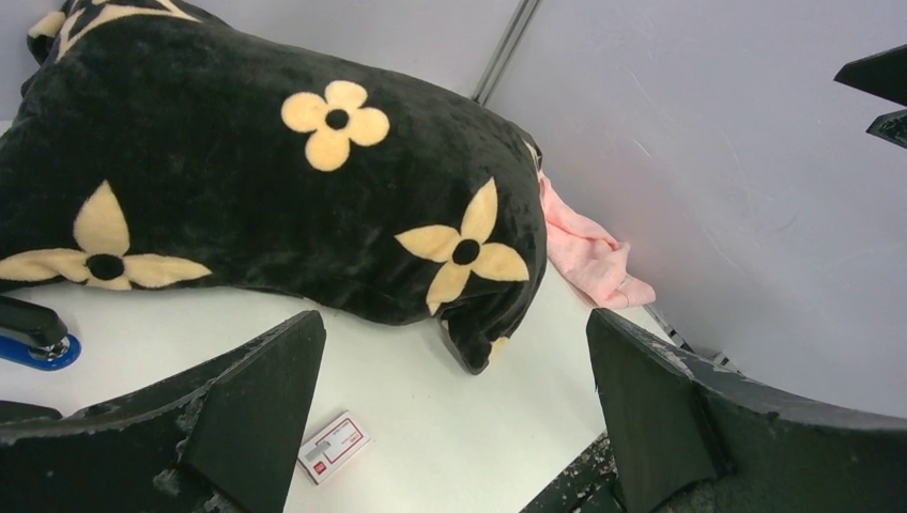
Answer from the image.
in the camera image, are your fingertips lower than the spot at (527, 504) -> No.
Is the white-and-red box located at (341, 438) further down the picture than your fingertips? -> Yes.
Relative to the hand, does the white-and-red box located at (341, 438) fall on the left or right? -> I'd say left.
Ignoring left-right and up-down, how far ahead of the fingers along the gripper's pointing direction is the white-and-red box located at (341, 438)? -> About 0.079 m along the axis.
